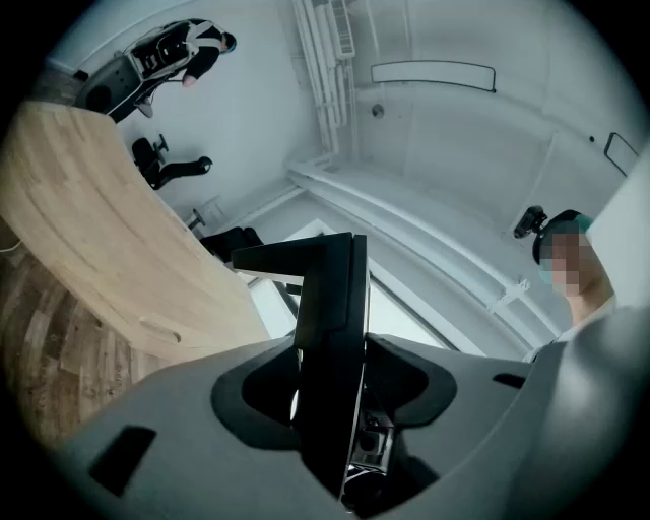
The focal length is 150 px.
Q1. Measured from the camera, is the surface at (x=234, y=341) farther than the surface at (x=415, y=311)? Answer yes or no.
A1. no

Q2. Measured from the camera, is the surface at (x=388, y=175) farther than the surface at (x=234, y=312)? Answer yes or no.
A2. yes

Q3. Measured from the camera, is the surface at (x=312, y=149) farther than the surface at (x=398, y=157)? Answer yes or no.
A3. yes

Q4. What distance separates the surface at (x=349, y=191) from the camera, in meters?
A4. approx. 1.48 m

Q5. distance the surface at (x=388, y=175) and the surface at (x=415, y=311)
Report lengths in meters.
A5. approx. 2.08 m

